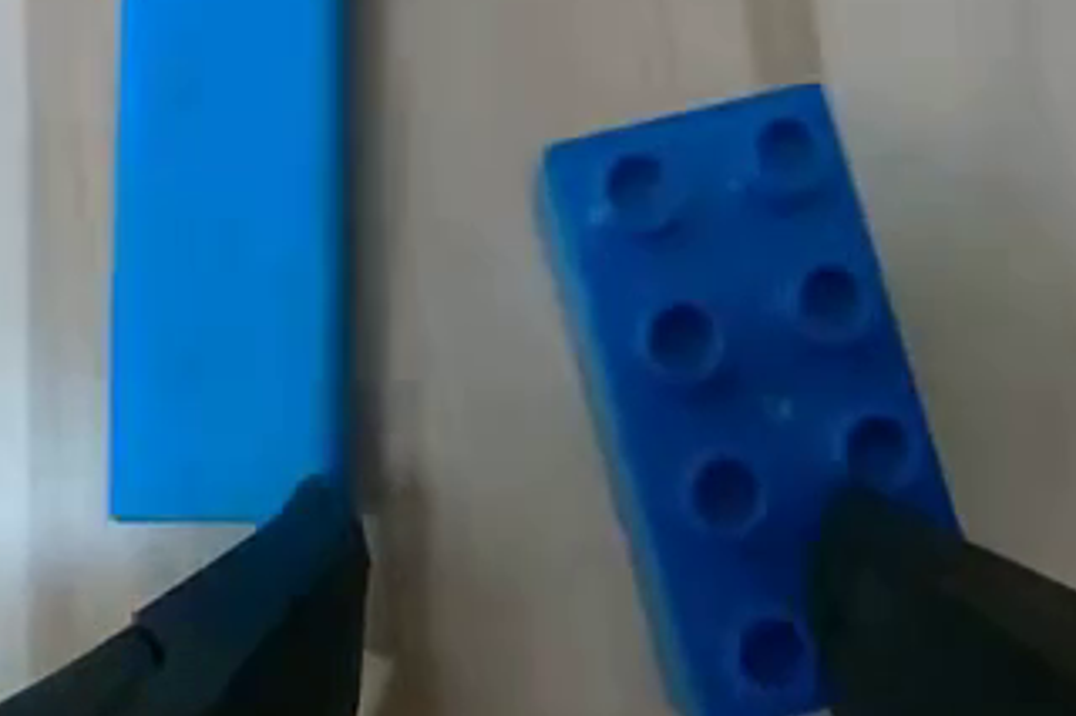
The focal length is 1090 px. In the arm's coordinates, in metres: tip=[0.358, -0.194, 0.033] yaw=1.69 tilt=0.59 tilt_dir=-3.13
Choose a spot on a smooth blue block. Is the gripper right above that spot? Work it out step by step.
Smooth blue block: pixel (230, 173)
Spot straight below the gripper: (553, 552)
Gap right in the image ≈ -0.037 m
Gap up in the image ≈ 0.039 m
Image right, in the arm's axes = (cos(yaw), sin(yaw)) = (cos(1.69), sin(1.69)) = (-0.119, 0.993)
Image up, in the arm's axes = (-sin(yaw), cos(yaw)) = (-0.993, -0.119)
Move = gap right × image right + gap up × image up = -0.037 × (-0.119, 0.993) + 0.039 × (-0.993, -0.119) = (-0.034, -0.041) m
Target = tip + move = (0.358, -0.194) + (-0.034, -0.041) = (0.324, -0.235) m
Length of the move = √((-0.034)² + (-0.041)²) = 0.053 m
Lined up (within 0.02 m)? 0.053 ≥ 0.02, so no
